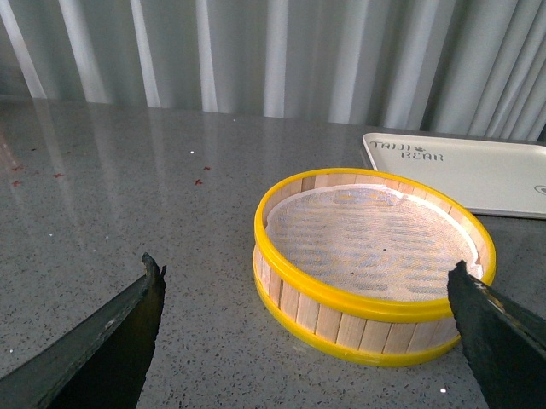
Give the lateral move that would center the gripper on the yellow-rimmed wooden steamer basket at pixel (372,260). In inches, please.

Should be 3.6 inches to the right.

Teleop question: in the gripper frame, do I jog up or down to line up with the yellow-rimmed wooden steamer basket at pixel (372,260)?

Move down.

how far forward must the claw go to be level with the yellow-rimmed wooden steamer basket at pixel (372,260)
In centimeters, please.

Roughly 18.8 centimeters ahead of the tips.

